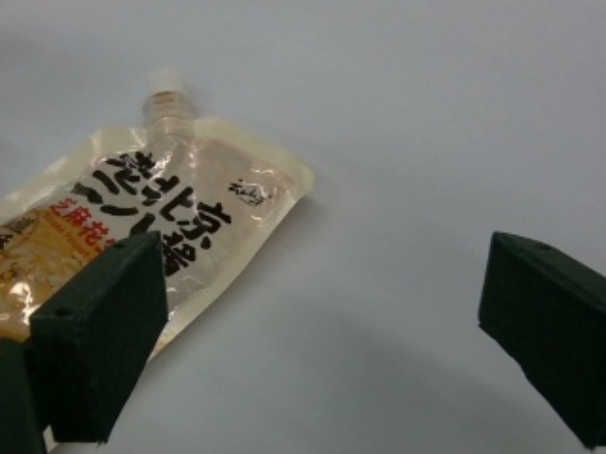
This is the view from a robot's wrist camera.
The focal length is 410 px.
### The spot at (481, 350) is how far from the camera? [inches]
6 inches.

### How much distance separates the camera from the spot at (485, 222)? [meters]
0.17 meters.

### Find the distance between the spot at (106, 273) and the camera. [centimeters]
7 centimeters.

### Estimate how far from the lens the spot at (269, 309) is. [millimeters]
147 millimeters.

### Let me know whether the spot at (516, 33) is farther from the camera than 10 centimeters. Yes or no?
Yes.

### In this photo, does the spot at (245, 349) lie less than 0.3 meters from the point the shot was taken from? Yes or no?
Yes.

